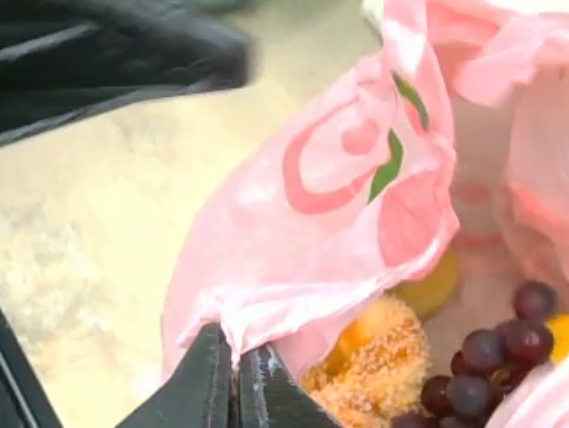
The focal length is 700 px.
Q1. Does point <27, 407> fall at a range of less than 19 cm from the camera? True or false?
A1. false

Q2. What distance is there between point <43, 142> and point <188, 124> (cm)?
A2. roughly 13.2 cm

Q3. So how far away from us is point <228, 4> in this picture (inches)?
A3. roughly 22.9 in

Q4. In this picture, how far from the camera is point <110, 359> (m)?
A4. roughly 0.476 m

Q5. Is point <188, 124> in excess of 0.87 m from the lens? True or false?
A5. false

